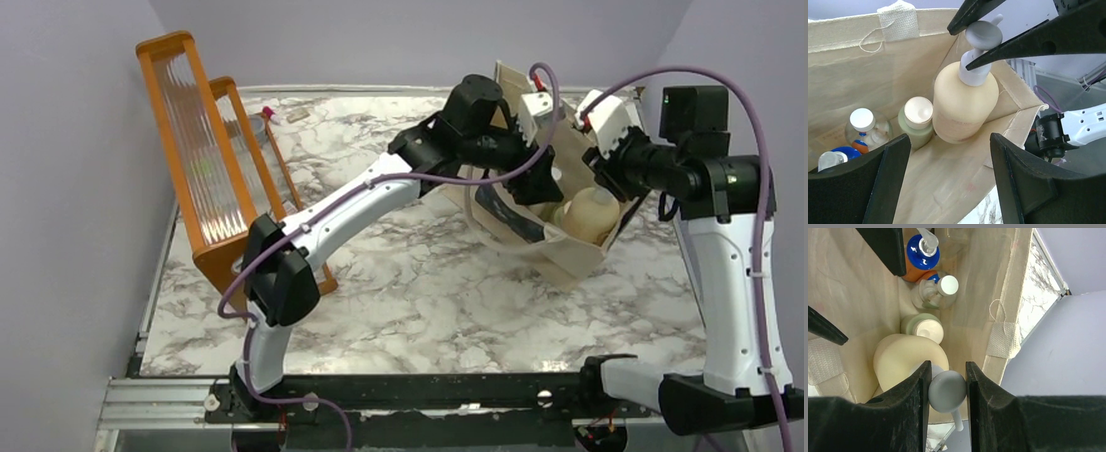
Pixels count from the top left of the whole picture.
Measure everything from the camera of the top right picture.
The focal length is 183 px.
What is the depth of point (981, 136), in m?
0.254
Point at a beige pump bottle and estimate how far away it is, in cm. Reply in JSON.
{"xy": [964, 105], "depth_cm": 19.4}
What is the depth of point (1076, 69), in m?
0.629
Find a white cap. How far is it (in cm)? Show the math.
Position in the image: (866, 128)
Opposite edges: (853, 110), (871, 129)
Span in pixels = √((871 − 853)² + (129 − 110)²) = 26 px
Physical span ≈ 3.5 cm
Distance = focal length × physical span / span in pixels = 183 × 3.5 / 26 = 24.6 cm
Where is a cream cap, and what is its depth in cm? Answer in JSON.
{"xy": [917, 118], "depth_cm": 29.0}
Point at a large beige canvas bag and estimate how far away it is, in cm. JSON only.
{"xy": [864, 70], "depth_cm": 22.4}
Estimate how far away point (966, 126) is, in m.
0.216
